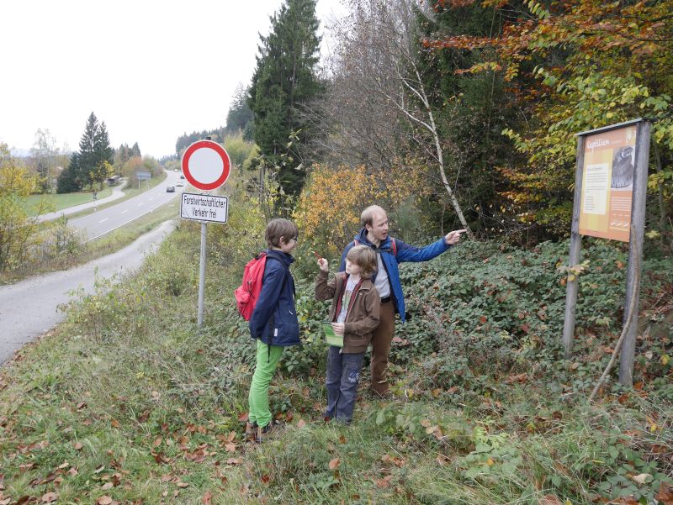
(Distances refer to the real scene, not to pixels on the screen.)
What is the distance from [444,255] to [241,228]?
4316mm

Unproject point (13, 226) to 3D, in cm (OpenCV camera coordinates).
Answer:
(-1140, -92, 1578)

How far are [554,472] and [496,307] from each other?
3.14m

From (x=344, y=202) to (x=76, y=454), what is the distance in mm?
6977

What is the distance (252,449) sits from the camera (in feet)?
12.3

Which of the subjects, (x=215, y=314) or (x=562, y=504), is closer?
(x=562, y=504)

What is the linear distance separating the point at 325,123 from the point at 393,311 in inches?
597

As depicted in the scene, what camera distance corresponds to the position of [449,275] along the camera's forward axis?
6.57m

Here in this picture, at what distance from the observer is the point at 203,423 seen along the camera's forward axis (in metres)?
4.32

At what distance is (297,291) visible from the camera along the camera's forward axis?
6250mm

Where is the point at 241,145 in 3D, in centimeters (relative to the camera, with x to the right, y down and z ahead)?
(-824, -930, 3900)

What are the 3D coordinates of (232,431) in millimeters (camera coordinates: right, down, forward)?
(-965, 1664, 4160)

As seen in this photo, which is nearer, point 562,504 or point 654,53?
point 562,504

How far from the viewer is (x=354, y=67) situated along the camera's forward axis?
1384 cm

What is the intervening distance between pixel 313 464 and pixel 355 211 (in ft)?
23.2

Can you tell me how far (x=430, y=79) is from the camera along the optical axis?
32.5 ft

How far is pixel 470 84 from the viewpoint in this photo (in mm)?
7805

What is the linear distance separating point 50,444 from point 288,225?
285cm

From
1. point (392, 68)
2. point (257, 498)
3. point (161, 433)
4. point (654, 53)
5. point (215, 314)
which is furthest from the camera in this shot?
point (392, 68)

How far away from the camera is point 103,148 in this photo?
74375 millimetres

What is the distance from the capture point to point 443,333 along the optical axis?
4.85m

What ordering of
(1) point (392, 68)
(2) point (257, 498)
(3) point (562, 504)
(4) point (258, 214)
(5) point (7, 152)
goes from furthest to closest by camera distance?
(5) point (7, 152) → (1) point (392, 68) → (4) point (258, 214) → (2) point (257, 498) → (3) point (562, 504)
